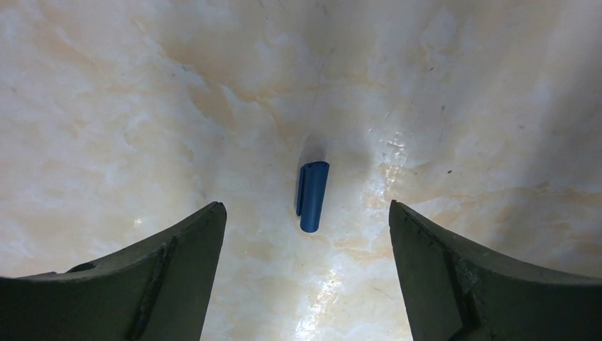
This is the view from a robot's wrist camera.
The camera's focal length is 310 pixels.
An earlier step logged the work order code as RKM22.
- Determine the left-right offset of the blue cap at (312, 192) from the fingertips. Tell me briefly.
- Close to 0.003 meters to the right.
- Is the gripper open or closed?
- It is open.
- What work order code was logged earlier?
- The work order code logged earlier was RKM22.
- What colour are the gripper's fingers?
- The gripper's fingers are black.
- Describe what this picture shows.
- A small dark blue cylindrical piece with a clip along its side lies on a marbled, cream-coloured surface between two gripper fingers.
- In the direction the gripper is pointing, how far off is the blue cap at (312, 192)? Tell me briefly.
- 0.016 meters in the pointing direction.
